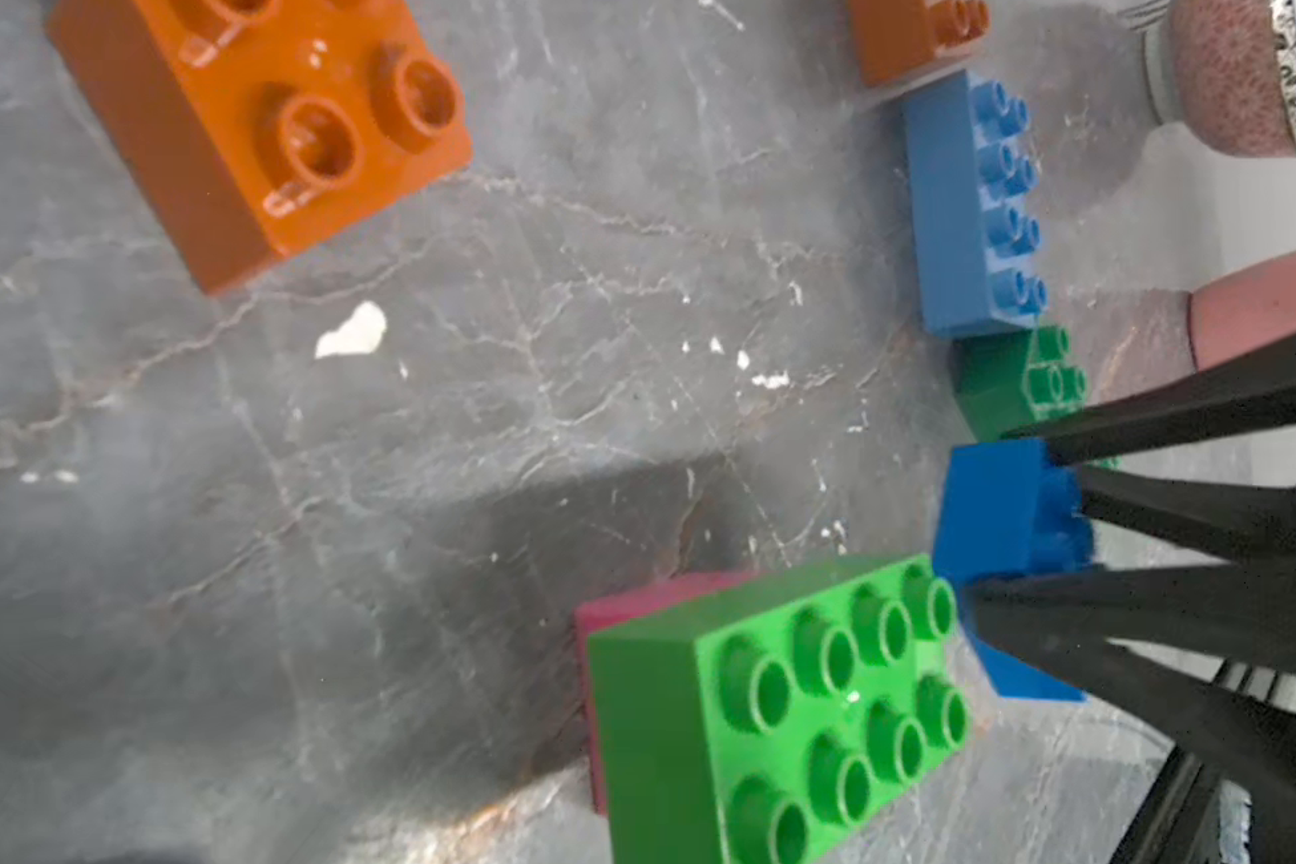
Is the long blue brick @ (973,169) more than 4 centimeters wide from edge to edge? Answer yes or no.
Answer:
no
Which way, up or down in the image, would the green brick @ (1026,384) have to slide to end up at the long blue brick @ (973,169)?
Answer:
up
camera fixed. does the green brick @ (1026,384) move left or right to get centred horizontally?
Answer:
left
